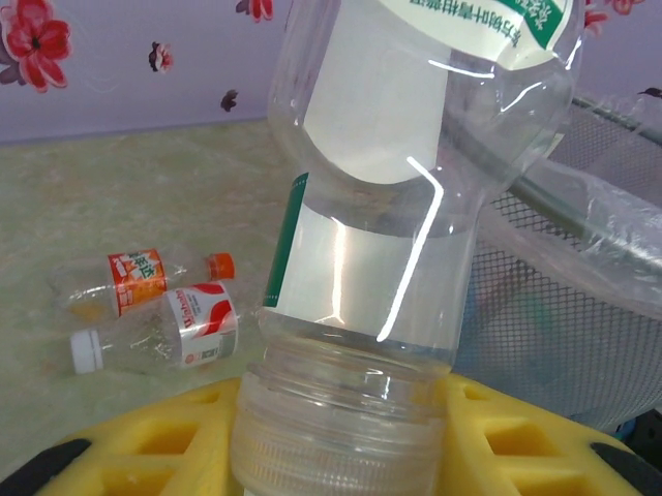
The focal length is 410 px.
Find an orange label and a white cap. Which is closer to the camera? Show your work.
Orange label: at (139, 276), depth ≈ 35.2 cm
White cap: at (86, 348), depth ≈ 30.2 cm
Depths: 30.2 < 35.2
Closer to the camera: white cap
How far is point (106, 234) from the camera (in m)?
0.446
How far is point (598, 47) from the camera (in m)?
0.604
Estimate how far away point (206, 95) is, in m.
0.687
